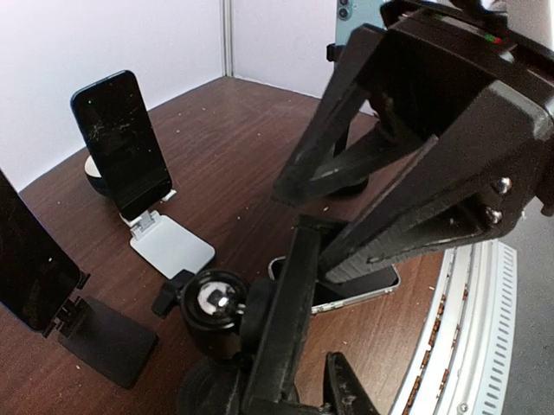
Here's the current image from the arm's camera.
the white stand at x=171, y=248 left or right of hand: left
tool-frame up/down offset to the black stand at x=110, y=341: down: 5 inches
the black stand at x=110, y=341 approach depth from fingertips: 4 inches
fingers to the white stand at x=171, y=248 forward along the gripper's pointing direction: 9 inches
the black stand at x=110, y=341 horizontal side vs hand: left
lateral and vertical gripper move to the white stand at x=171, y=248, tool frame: left: 6 inches and down: 4 inches
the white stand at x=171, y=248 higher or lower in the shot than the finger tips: higher
